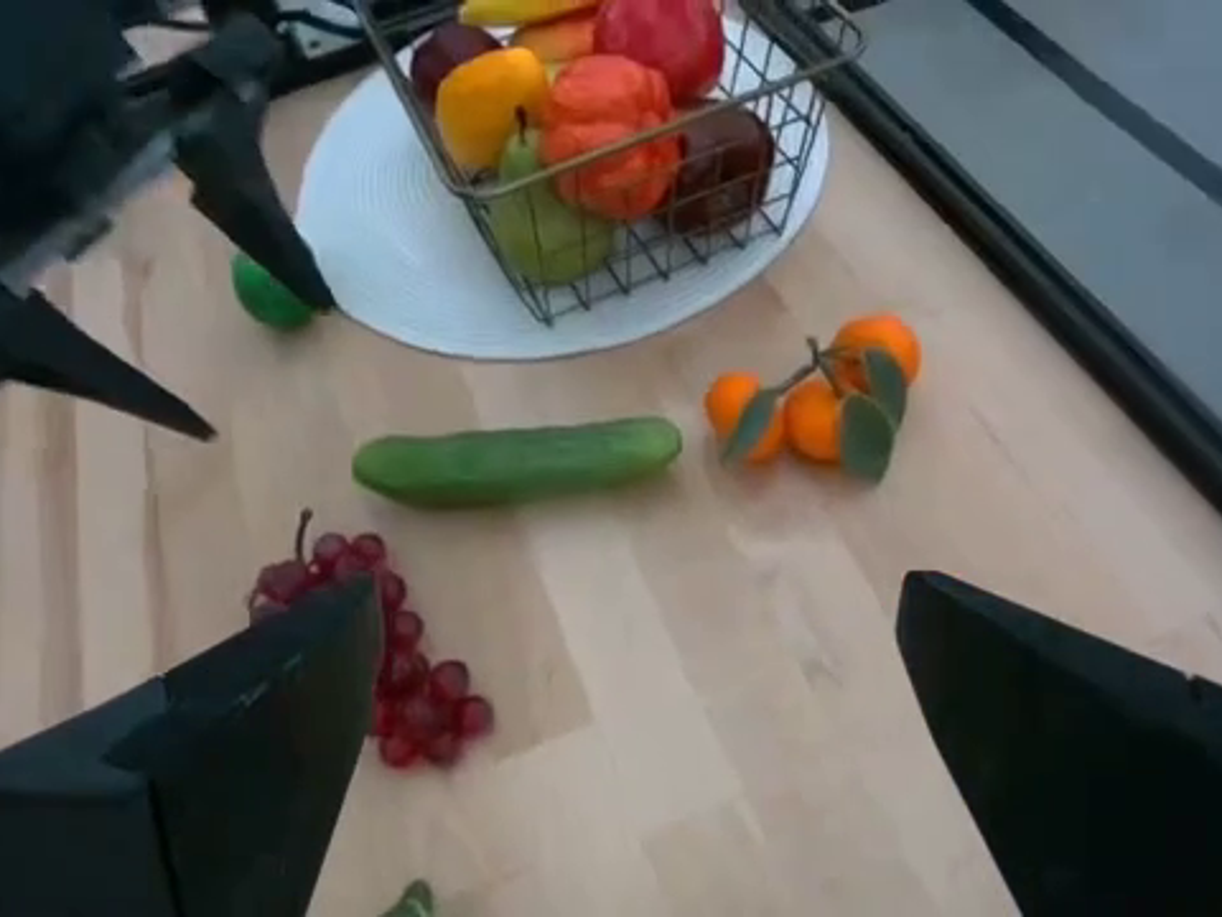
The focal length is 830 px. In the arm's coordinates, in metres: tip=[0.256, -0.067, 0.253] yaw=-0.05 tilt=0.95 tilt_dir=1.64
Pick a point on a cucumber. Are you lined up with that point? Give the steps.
Cucumber: at (484, 467)
Spot straight below the gripper: (694, 868)
Offset right in the picture ~ -0.086 m
Offset up in the picture ~ 0.176 m
Picture right, in the arm's axes = (cos(yaw), sin(yaw)) = (cos(-0.05), sin(-0.05)) = (0.999, -0.050)
Picture up, in the arm's axes = (-sin(yaw), cos(yaw)) = (0.050, 0.999)
Move = offset right * picture right + offset up * picture up = -0.086 * (0.999, -0.050) + 0.176 * (0.050, 0.999) = (-0.077, 0.180) m
Goal = tip + move = (0.256, -0.067) + (-0.077, 0.180) = (0.179, 0.113) m
Distance to move = sqrt((-0.077)**2 + 0.180**2) = 0.196 m
Lined up (within 0.02 m)? 0.196 >= 0.02, so no
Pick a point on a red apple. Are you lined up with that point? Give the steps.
Red apple: at (683, 36)
Spot straight below the gripper: (694, 868)
Offset right in the picture ~ 0.033 m
Offset up in the picture ~ 0.416 m
Picture right, in the arm's axes = (cos(yaw), sin(yaw)) = (cos(-0.05), sin(-0.05)) = (0.999, -0.050)
Picture up, in the arm's axes = (-sin(yaw), cos(yaw)) = (0.050, 0.999)
Move = offset right * picture right + offset up * picture up = 0.033 * (0.999, -0.050) + 0.416 * (0.050, 0.999) = (0.054, 0.414) m
Goal = tip + move = (0.256, -0.067) + (0.054, 0.414) = (0.310, 0.347) m
Distance to move = sqrt(0.054**2 + 0.414**2) = 0.418 m
Lined up (within 0.02 m)? 0.418 >= 0.02, so no
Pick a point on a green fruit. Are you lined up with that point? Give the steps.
Green fruit: at (551, 238)
Spot straight below the gripper: (694, 868)
Offset right in the picture ~ -0.051 m
Offset up in the picture ~ 0.314 m
Picture right, in the arm's axes = (cos(yaw), sin(yaw)) = (cos(-0.05), sin(-0.05)) = (0.999, -0.050)
Picture up, in the arm's axes = (-sin(yaw), cos(yaw)) = (0.050, 0.999)
Move = offset right * picture right + offset up * picture up = -0.051 * (0.999, -0.050) + 0.314 * (0.050, 0.999) = (-0.035, 0.316) m
Goal = tip + move = (0.256, -0.067) + (-0.035, 0.316) = (0.221, 0.249) m
Distance to move = sqrt((-0.035)**2 + 0.316**2) = 0.318 m
Lined up (within 0.02 m)? 0.318 >= 0.02, so no
